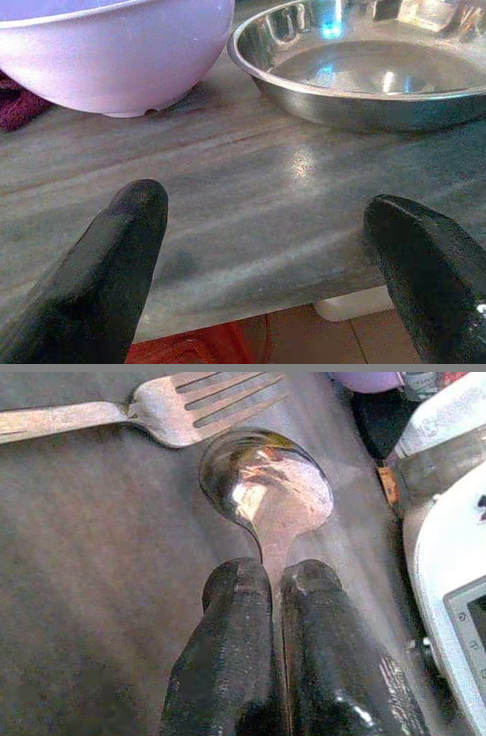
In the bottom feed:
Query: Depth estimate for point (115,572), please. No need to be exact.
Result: 10 centimeters
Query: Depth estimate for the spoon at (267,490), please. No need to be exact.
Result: 13 centimeters
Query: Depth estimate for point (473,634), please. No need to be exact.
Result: 34 centimeters
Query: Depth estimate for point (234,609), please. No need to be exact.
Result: 8 centimeters
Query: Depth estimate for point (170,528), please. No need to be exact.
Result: 12 centimeters
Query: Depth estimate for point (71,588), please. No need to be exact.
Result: 9 centimeters
